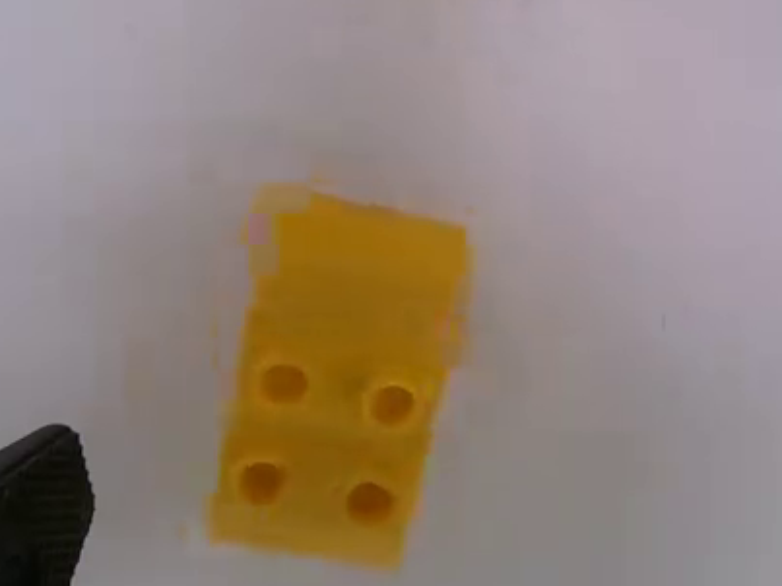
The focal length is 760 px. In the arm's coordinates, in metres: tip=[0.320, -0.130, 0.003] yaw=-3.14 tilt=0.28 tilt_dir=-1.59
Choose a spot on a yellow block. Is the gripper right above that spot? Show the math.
Yellow block: at (338, 375)
Spot straight below the gripper: (454, 400)
Offset right in the picture ≈ -0.016 m
Offset up in the picture ≈ 0.005 m
Picture right, in the arm's axes = (cos(yaw), sin(yaw)) = (cos(-3.14), sin(-3.14)) = (-1.000, -0.002)
Picture up, in the arm's axes = (-sin(yaw), cos(yaw)) = (0.002, -1.000)
Move = offset right × picture right + offset up × picture up = -0.016 × (-1.000, -0.002) + 0.005 × (0.002, -1.000) = (0.016, -0.005) m
Target = tip + move = (0.320, -0.130) + (0.016, -0.005) = (0.336, -0.135) m
Length of the move = √(0.016² + (-0.005)²) = 0.017 m
Lined up (within 0.02 m)? 0.017 < 0.02, so yes
